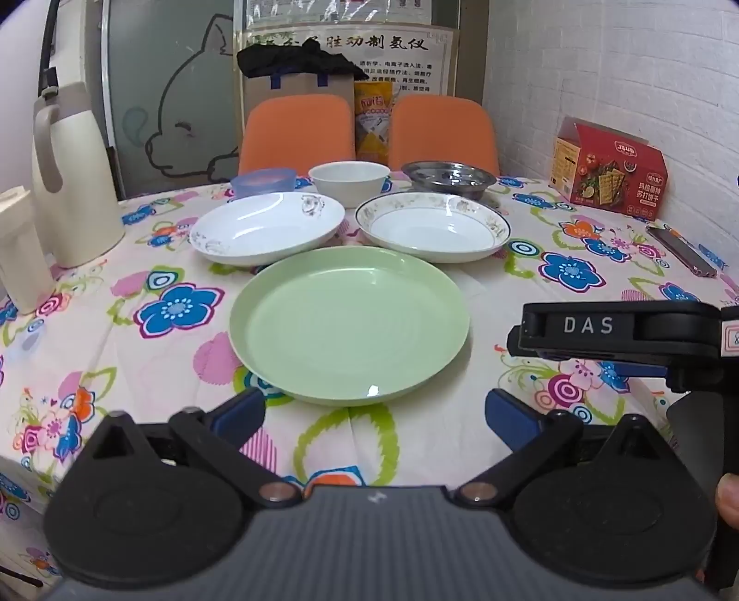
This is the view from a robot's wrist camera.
> Of the two, the green plate at [349, 324] and the red cracker box at [610, 169], which one is farther back? Answer in a sentence.
Of the green plate at [349, 324] and the red cracker box at [610, 169], the one farther from the camera is the red cracker box.
> Which is nearest the camera out of point [242, 130] and the gold-rimmed white plate at [433, 225]? Answer in a sentence.
Between point [242, 130] and the gold-rimmed white plate at [433, 225], the one closer to the camera is the gold-rimmed white plate at [433, 225].
> the depth at point [415, 126]? No need to be exact. Answer in a sentence.
Seen from the camera, point [415, 126] lies at a depth of 98 cm.
> Which is closer: point [648, 351], point [378, 438]? Answer in a sentence.
From the camera's viewpoint, the closer of point [648, 351] and point [378, 438] is point [648, 351].
> What's the depth to point [172, 112]? No need to be exact. Answer in a sentence.
The distance from the camera to point [172, 112] is 120 cm.
> Camera-wise, point [520, 537] or point [292, 40], which is closer? Answer in a sentence.
Looking at point [520, 537] and point [292, 40], the camera sits closer to point [520, 537].
> What's the length of the vector from the green plate at [349, 324] to point [520, 537]? No need to be exact. Answer in a sentence.
distance from the green plate at [349, 324] to point [520, 537] is roughly 23 cm
